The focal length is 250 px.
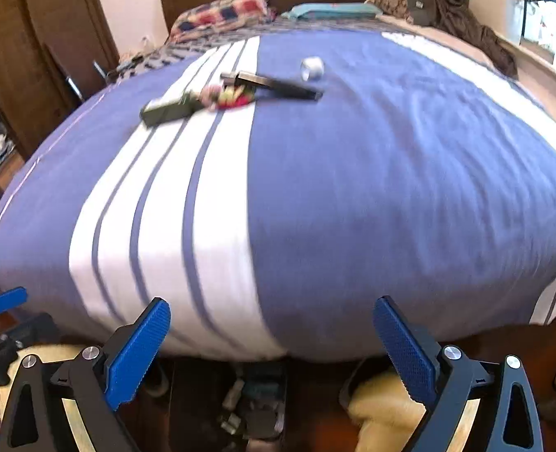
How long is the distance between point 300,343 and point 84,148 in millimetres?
492

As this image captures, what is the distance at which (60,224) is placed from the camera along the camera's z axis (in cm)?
22.6

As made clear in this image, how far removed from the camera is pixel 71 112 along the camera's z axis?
1131 mm

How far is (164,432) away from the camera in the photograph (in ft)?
1.434

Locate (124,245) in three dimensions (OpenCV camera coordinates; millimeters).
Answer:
(-131, 17, 190)

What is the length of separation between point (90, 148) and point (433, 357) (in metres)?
0.514

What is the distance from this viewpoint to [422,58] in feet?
1.464

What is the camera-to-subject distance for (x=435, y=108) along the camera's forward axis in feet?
0.847

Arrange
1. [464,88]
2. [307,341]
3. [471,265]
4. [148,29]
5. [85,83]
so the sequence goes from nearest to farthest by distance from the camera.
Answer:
1. [471,265]
2. [307,341]
3. [464,88]
4. [85,83]
5. [148,29]

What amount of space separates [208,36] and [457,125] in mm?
1508

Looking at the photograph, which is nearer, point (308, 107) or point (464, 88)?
point (308, 107)

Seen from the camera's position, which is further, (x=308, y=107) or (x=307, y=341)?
(x=308, y=107)

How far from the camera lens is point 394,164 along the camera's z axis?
190mm

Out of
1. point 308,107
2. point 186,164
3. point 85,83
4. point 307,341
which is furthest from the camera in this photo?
point 85,83

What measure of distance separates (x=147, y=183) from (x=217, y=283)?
13.0 centimetres

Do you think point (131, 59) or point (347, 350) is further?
point (131, 59)

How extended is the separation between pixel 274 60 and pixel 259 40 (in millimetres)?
350

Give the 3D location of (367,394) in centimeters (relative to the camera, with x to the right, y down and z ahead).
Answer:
(13.5, 24.8, 30.0)

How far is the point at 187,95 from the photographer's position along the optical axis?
32.3 centimetres

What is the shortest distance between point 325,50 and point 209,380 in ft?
2.737

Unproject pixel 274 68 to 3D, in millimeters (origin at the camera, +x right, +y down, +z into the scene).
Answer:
(-4, -295, 411)

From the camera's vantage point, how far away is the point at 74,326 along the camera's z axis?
0.247 metres

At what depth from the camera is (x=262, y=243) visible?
17.6cm
